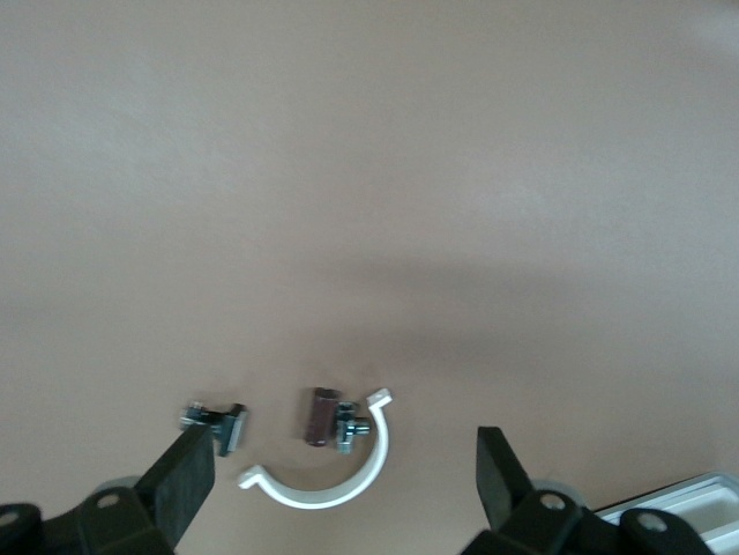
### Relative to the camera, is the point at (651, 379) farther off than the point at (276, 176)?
yes

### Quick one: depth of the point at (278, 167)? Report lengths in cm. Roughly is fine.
48

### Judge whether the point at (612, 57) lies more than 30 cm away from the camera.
yes

